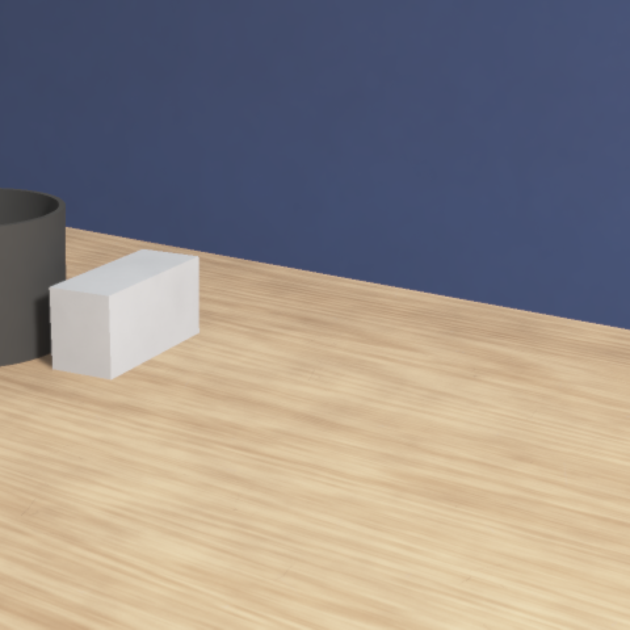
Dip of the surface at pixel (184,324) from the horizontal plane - 90°
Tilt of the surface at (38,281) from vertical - 2°
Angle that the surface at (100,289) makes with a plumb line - 88°
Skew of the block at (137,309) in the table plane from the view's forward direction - 25°
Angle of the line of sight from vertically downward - 73°
